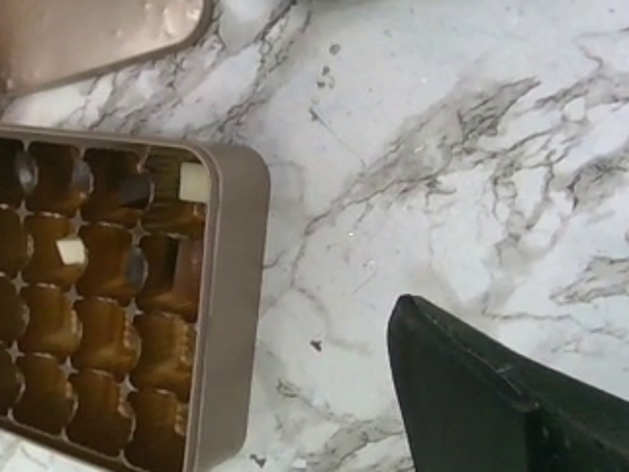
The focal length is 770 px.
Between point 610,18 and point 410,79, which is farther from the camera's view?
point 410,79

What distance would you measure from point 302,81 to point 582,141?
0.465ft

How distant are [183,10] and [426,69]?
0.480 feet

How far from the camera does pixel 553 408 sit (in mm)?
93

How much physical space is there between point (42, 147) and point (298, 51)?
157 millimetres

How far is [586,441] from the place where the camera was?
0.082 m

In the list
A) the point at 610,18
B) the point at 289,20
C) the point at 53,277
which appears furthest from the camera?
the point at 53,277

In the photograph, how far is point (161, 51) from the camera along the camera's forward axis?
43.9 cm

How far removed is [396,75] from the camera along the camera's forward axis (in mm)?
393

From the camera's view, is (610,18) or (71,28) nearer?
(610,18)

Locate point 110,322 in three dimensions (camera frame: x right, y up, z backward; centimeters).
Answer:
(-11.6, -4.9, -42.6)

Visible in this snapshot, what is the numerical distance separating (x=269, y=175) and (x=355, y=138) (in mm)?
53

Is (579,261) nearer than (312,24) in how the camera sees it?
Yes

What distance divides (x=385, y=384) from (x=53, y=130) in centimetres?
22.8

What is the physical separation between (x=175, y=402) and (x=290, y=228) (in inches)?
4.47

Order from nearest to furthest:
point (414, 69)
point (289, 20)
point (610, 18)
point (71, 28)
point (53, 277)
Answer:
point (610, 18)
point (414, 69)
point (289, 20)
point (53, 277)
point (71, 28)

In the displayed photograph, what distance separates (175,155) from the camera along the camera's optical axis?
39.9cm

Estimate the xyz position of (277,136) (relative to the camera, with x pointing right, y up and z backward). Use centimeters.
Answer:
(-2.1, 5.5, -42.2)

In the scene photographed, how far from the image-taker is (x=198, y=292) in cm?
40.9

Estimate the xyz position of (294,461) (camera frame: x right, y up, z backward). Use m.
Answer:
(-0.012, -0.125, -0.430)

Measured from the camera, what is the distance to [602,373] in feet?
1.197

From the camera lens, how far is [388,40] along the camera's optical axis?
0.393 m

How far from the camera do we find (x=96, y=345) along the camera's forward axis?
43.0 cm
